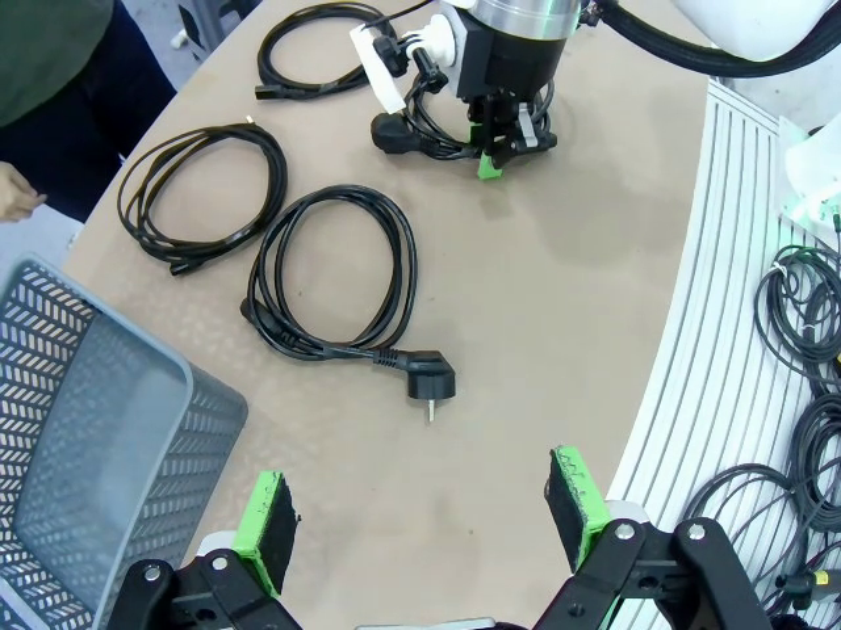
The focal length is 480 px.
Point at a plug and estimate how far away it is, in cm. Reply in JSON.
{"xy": [430, 383], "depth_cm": 35.6}
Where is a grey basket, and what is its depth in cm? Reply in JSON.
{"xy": [133, 429], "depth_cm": 37.4}
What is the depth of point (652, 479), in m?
0.51
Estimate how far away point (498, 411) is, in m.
0.38
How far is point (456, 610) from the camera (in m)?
0.34
